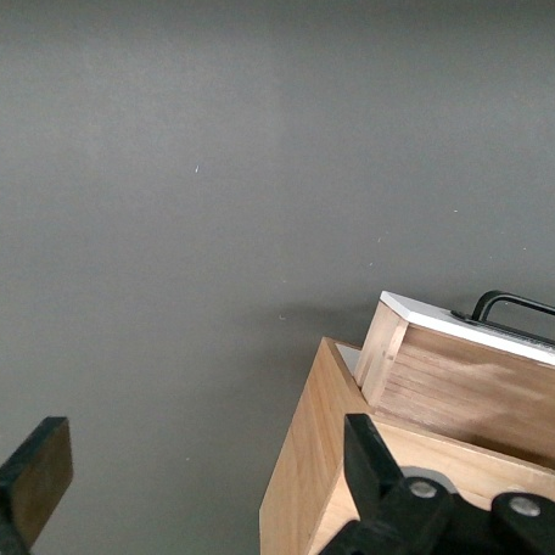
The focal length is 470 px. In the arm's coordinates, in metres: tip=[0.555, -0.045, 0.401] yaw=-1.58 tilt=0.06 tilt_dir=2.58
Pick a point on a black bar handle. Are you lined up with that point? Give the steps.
Black bar handle: at (491, 298)
Going straight down, the gripper lands at: (242, 271)
Offset right in the picture: about 0.221 m
Offset up in the picture: about -0.004 m
Picture right, in the arm's axes = (cos(yaw), sin(yaw)) = (cos(-1.58), sin(-1.58)) = (-0.009, -1.000)
Picture up, in the arm's axes = (-sin(yaw), cos(yaw)) = (1.000, -0.009)
Move = offset right * picture right + offset up * picture up = 0.221 * (-0.009, -1.000) + (-0.004) * (1.000, -0.009) = (-0.006, -0.221) m
Goal = tip + move = (0.555, -0.045) + (-0.006, -0.221) = (0.549, -0.266) m
Length of the move = sqrt((-0.006)^2 + (-0.221)^2) = 0.221 m
Lined up (within 0.02 m)? 0.221 >= 0.02, so no
